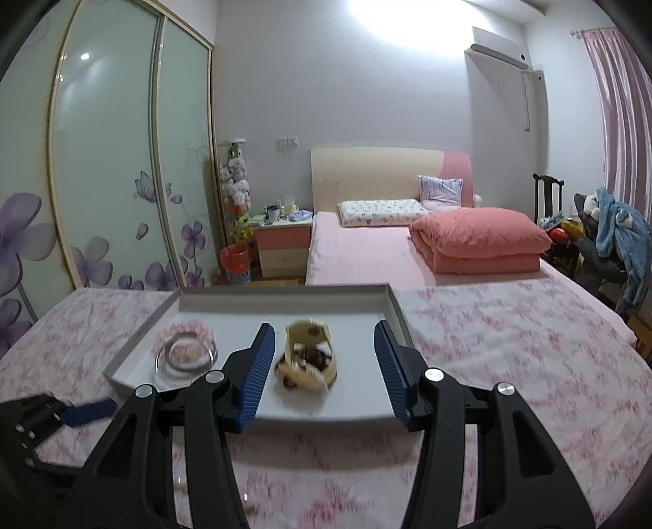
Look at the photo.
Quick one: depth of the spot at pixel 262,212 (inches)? 85 in
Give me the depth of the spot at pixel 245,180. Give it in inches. 78 in
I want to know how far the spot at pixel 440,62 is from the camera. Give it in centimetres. 160 cm
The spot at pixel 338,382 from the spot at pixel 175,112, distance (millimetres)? 1906 mm
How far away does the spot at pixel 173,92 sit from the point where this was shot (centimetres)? 120 cm
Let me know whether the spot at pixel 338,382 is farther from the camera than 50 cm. no
